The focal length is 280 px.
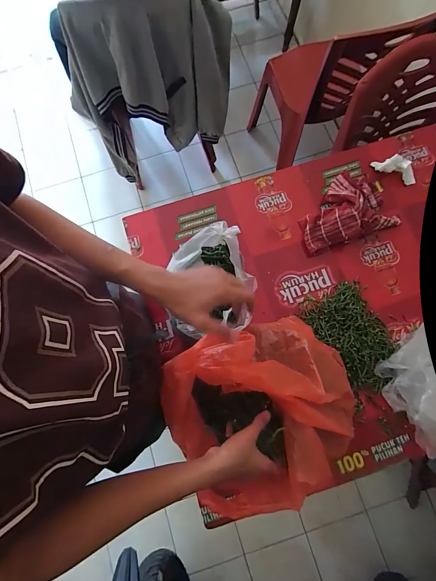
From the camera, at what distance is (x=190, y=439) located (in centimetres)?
51.6

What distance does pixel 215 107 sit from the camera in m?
1.18

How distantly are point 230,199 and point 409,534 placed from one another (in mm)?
1627

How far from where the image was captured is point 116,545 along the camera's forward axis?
1.36m

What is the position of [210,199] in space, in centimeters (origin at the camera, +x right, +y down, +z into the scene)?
(-2.1, -26.1, 79.0)

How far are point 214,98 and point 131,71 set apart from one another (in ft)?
1.09

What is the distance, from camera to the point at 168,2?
0.77 m

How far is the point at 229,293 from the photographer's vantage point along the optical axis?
408 mm

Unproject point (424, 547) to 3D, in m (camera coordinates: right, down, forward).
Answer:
(0.878, 1.091, 1.173)

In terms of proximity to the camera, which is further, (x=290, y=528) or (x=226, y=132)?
(x=226, y=132)

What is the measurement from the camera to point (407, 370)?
24.99 inches

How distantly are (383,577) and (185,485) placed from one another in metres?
1.50

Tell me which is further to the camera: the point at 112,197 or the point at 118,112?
the point at 112,197

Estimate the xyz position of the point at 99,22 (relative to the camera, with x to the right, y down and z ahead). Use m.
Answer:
(-0.367, -0.829, 0.856)

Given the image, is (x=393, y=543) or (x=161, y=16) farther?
(x=393, y=543)

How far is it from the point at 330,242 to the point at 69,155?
6.032 ft

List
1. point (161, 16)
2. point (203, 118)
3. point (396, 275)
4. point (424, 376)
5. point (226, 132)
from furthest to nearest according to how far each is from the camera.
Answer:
point (226, 132), point (203, 118), point (161, 16), point (396, 275), point (424, 376)

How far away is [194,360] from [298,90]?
1.46m

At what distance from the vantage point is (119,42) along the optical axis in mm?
908

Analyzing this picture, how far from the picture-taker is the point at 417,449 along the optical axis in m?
0.66

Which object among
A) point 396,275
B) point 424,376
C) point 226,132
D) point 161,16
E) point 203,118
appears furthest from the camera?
point 226,132

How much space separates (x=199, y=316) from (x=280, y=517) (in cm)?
150.3

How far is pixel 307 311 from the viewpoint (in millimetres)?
724
